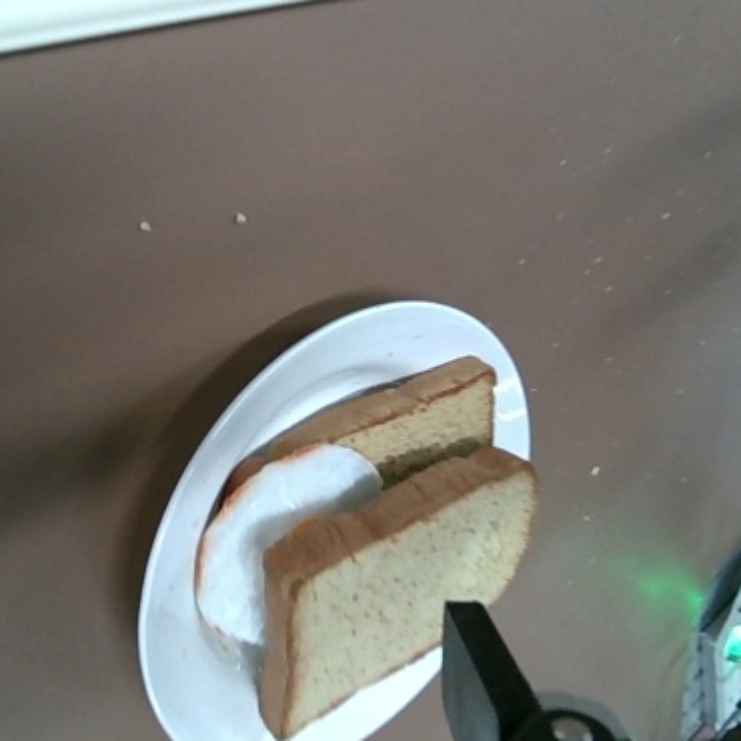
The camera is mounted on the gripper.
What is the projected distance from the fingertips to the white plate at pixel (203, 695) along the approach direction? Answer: about 146 millimetres
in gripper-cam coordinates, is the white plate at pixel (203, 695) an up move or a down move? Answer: down
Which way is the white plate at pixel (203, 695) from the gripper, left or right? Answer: left
